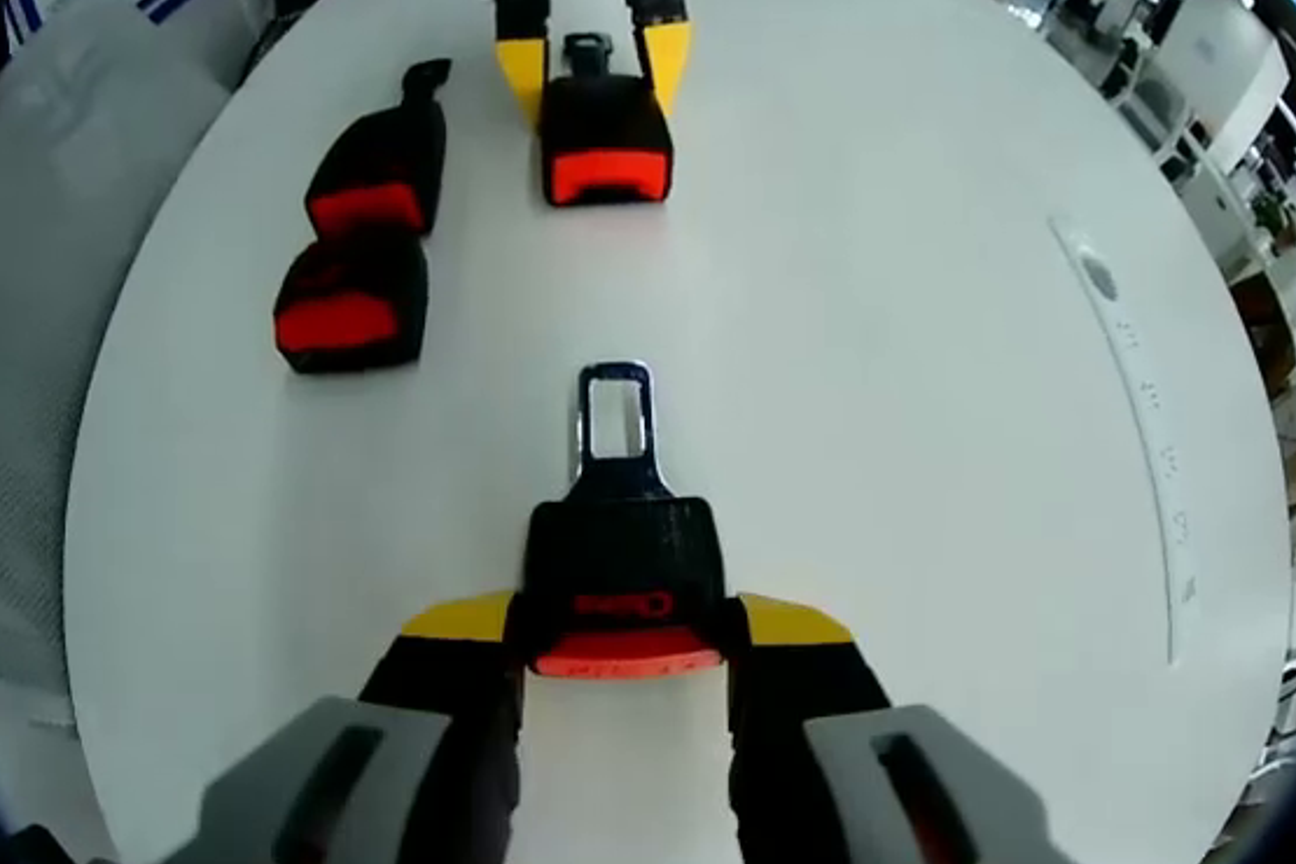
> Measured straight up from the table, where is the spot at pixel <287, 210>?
Its height is 0.0 cm.
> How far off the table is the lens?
It's 14.3 cm up.
